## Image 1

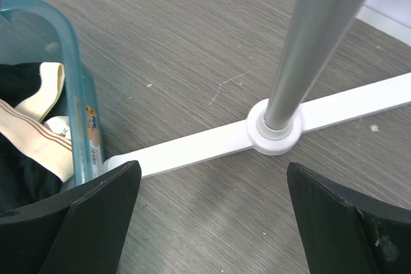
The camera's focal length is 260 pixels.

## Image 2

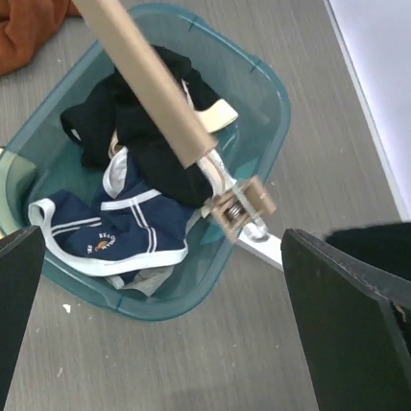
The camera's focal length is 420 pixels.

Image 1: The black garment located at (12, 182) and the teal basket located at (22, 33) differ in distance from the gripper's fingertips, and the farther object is the teal basket.
